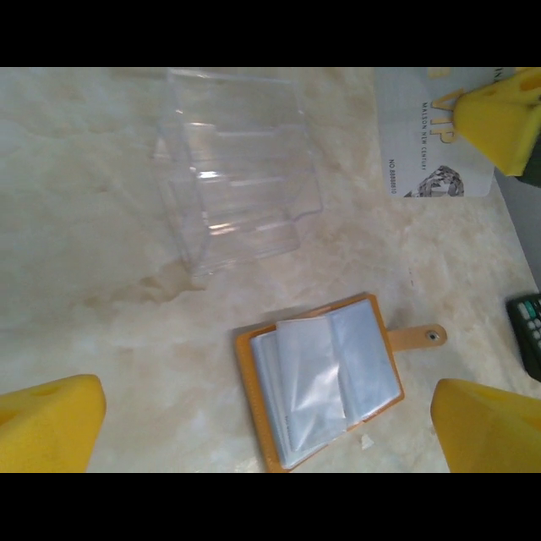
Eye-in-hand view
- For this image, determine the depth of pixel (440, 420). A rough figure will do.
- About 9 centimetres
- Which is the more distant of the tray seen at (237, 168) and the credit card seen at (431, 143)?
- The tray
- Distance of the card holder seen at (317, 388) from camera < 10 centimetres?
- No
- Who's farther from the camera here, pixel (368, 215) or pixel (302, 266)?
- Pixel (368, 215)
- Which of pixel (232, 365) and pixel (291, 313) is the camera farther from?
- Pixel (291, 313)
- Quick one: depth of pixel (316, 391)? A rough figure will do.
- About 26 centimetres
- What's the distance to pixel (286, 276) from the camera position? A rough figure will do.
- About 28 centimetres
